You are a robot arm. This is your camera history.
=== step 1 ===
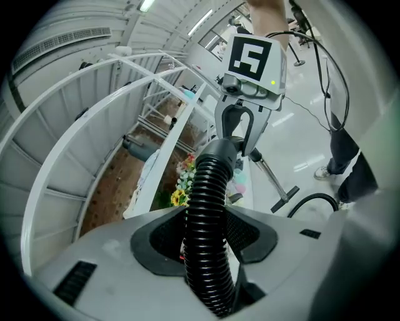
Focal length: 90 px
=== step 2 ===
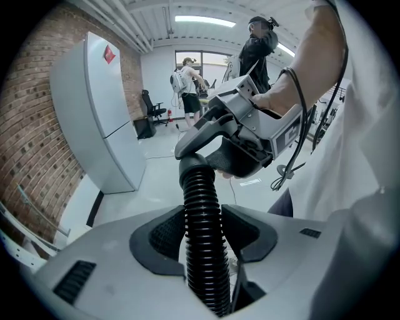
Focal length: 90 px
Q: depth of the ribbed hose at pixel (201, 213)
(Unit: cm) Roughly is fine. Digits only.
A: 10
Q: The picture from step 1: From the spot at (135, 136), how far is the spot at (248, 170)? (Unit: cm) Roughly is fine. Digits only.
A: 106
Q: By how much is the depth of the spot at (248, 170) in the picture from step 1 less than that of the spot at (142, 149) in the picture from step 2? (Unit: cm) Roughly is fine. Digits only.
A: 69
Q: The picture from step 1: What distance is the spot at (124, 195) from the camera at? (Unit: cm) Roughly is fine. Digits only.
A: 70
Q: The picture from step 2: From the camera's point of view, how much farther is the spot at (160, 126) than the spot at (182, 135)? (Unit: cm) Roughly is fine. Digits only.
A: 68
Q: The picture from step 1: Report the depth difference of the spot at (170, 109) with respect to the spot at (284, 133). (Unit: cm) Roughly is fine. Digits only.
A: 59
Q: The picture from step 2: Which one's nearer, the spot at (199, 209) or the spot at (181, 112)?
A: spot at (199, 209)
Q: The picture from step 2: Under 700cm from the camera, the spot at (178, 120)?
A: yes
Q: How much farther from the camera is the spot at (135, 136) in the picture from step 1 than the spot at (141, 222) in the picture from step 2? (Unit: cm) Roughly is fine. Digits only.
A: 41
